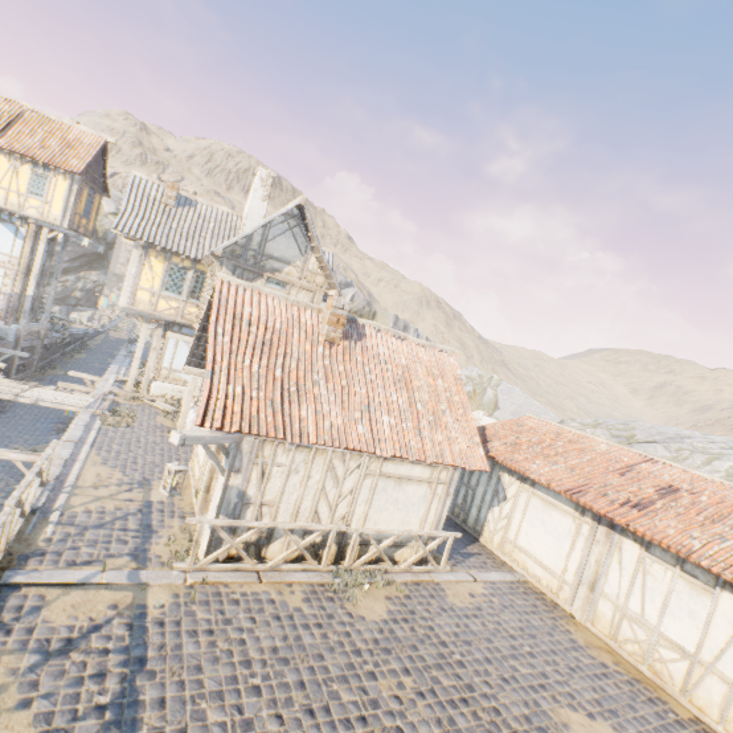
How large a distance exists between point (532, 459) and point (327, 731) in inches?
377

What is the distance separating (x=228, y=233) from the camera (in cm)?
2095

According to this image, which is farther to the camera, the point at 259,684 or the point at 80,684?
the point at 259,684

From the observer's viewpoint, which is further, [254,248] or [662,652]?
[254,248]

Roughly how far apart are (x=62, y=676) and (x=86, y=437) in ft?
31.8

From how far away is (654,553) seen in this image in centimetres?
975

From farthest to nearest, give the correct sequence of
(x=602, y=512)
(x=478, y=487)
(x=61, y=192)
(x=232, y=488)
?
1. (x=61, y=192)
2. (x=478, y=487)
3. (x=602, y=512)
4. (x=232, y=488)

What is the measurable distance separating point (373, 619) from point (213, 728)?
3808 mm

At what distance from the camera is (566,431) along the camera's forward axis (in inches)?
613

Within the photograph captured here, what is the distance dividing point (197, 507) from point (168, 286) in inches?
476

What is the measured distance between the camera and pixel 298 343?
424 inches

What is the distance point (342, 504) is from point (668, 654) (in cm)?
786

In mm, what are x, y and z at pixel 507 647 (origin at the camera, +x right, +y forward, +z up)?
(3020, 8940, -6019)

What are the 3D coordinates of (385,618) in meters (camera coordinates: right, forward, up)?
(0.41, 8.78, -5.26)

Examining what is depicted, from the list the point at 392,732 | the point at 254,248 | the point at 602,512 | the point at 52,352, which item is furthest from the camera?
the point at 52,352

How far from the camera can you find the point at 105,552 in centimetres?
841

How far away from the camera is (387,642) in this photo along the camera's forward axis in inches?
318

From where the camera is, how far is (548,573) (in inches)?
472

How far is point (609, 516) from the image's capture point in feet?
32.7

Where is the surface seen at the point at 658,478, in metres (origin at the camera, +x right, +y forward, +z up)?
(8.19, 11.67, -3.14)

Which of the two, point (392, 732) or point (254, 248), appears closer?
point (392, 732)

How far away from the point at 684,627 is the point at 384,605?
255 inches

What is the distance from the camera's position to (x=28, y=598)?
679cm
